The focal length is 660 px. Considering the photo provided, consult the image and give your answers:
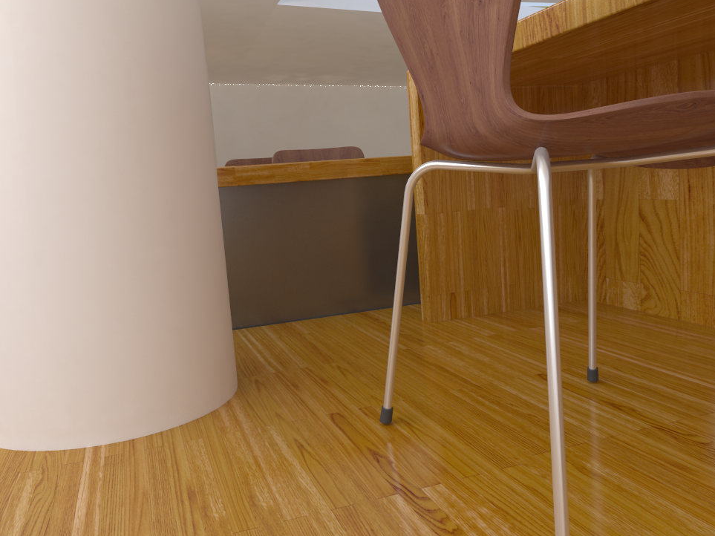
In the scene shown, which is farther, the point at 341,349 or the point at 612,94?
the point at 612,94

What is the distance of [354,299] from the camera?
1.78 meters

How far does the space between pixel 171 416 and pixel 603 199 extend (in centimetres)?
116

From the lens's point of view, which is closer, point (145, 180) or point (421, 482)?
point (421, 482)

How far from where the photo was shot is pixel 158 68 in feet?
3.16

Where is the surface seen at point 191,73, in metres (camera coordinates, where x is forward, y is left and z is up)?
(1.03, 0.26, 0.30)

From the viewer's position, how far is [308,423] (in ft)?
3.21

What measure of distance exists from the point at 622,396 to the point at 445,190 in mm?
712

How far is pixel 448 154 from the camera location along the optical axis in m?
0.82

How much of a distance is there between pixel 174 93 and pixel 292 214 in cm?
73

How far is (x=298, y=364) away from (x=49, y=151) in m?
0.62

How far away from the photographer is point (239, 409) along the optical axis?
1.06 meters

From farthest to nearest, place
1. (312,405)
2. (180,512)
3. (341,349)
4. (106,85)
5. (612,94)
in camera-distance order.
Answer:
(612,94), (341,349), (312,405), (106,85), (180,512)

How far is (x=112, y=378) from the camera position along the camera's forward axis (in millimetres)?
948

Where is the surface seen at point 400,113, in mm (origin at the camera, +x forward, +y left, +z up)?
(13373, -876, 3148)

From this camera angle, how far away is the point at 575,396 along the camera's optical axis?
39.8 inches

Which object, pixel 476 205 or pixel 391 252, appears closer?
pixel 476 205

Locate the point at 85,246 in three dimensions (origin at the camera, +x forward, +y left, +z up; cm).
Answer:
(92, 38, 3)

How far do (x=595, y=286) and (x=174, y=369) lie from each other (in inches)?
25.8

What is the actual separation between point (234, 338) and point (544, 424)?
86 cm

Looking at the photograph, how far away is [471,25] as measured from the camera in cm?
65

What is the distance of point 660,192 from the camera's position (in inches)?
57.1

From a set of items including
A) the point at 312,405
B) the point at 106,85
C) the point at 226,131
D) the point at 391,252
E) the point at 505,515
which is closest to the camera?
the point at 505,515
